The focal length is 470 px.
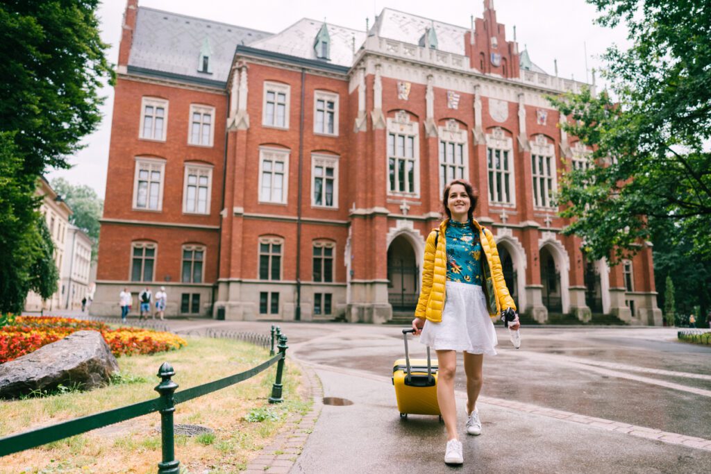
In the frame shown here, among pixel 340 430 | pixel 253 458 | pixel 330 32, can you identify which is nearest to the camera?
pixel 253 458

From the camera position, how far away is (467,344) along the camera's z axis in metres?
3.73

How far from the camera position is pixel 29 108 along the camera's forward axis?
495 inches

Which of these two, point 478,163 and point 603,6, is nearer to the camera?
point 603,6

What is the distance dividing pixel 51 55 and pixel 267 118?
13167 mm

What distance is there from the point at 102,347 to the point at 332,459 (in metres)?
4.59

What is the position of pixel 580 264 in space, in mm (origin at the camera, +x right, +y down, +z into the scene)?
(13509, 1670, 28453)

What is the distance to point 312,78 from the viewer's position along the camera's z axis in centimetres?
2698

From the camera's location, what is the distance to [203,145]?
27750 mm

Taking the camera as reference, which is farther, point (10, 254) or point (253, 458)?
point (10, 254)

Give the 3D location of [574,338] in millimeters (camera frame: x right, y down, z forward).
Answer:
(7181, 3323, 15508)

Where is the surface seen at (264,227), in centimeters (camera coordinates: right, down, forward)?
(-480, -48, 2506)

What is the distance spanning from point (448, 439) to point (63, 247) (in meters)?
61.6

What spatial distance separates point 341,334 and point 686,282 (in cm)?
3607

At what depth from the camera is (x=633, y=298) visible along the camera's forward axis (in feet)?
98.3

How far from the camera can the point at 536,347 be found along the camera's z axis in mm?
12211

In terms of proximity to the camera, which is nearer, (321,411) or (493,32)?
(321,411)

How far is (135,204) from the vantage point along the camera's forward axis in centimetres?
2616

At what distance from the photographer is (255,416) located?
4812 millimetres

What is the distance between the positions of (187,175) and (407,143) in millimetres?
12745

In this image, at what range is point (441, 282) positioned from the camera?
3.80m

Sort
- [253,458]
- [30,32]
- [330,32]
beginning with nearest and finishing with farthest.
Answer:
[253,458]
[30,32]
[330,32]

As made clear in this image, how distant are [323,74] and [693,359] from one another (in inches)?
898
